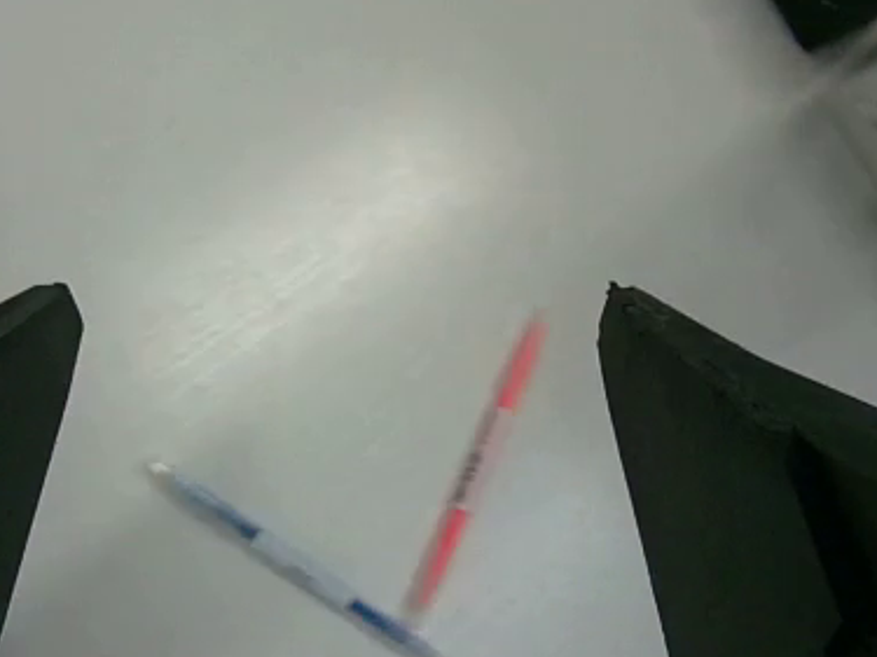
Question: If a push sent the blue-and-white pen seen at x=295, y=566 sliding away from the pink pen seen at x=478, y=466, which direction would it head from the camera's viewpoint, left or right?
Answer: left

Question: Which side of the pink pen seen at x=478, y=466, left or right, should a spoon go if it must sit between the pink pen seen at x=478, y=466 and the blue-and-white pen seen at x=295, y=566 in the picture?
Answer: left

